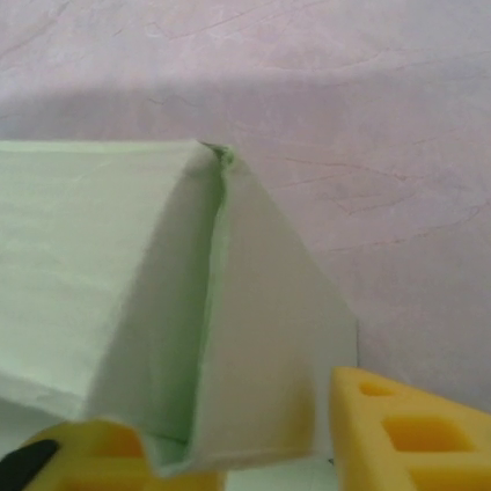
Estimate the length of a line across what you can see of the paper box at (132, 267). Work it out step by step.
True span ≈ 3.6 cm
Opposite edges: (132, 144), (132, 424)
Apparent span = 424 − 144 = 280 px
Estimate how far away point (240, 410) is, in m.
0.066
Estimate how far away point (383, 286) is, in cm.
14.7
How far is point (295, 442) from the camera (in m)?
0.086
